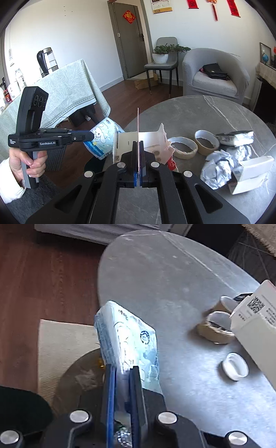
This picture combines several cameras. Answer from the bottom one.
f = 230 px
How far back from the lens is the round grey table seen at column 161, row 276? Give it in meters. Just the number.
0.299

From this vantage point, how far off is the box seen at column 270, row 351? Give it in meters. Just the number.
0.146

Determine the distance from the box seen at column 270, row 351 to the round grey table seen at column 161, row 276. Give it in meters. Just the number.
0.189

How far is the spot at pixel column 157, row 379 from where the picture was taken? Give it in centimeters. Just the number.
15.3

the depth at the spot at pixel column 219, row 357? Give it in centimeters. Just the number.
24.5

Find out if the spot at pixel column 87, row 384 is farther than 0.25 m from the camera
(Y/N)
Y

